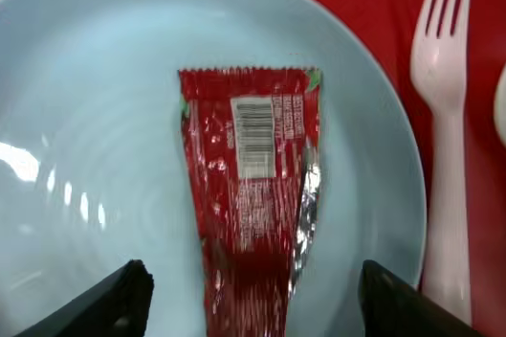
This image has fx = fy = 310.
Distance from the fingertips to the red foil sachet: 0.04 meters.
